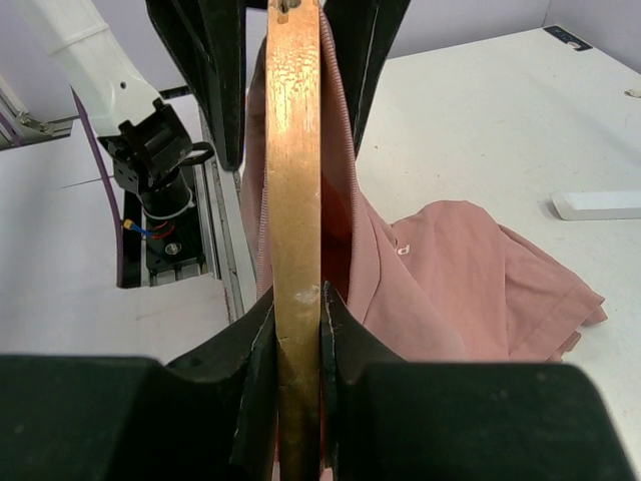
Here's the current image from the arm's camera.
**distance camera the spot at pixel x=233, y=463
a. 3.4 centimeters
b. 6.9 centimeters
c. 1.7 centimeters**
b

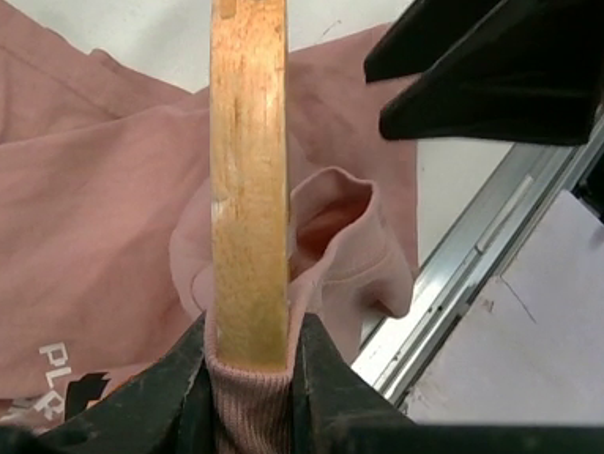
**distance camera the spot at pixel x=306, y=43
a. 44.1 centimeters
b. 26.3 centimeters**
a

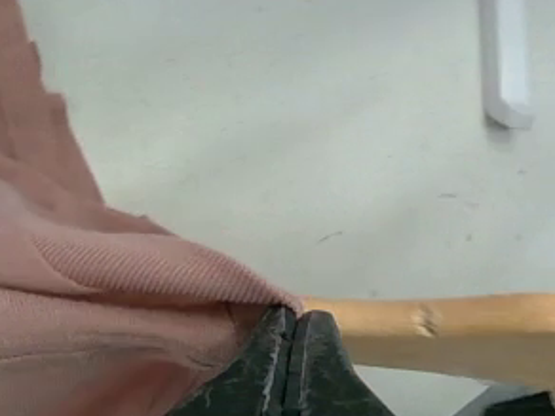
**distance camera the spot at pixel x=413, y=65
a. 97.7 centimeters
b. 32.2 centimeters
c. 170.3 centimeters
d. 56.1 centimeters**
d

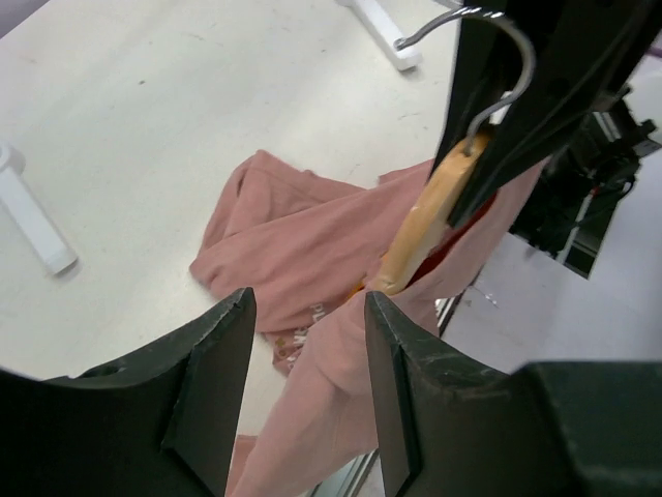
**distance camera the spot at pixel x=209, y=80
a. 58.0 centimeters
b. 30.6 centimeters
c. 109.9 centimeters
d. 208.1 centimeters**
a

